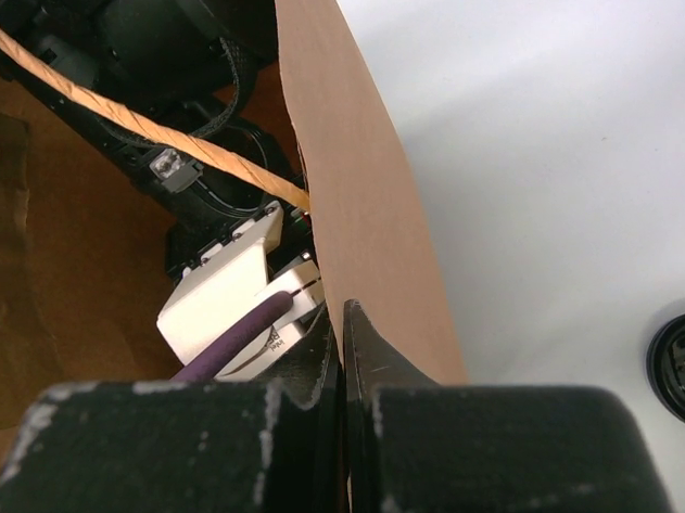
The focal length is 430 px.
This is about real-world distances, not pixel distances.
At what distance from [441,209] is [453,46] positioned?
185 millimetres

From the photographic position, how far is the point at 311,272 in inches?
6.63

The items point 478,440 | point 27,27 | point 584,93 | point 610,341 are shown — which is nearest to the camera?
point 478,440

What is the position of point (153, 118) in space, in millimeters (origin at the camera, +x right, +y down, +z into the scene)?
(-85, -62, 191)

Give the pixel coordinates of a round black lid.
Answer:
(673, 366)

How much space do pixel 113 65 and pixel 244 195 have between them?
3.18 inches

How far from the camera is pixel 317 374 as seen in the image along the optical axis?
0.277ft

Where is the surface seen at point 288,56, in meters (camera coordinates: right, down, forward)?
(-0.016, -0.060, 0.128)

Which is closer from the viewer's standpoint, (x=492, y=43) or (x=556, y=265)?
(x=556, y=265)

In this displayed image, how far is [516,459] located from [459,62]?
482 millimetres

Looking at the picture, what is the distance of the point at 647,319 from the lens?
0.347m

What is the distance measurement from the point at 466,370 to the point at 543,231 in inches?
5.61

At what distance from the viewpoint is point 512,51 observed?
1.430 ft

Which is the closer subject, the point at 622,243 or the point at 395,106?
the point at 622,243

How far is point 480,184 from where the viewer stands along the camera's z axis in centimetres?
41.0

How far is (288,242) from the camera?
0.662 ft

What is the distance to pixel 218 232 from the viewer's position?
8.95 inches

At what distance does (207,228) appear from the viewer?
0.233m
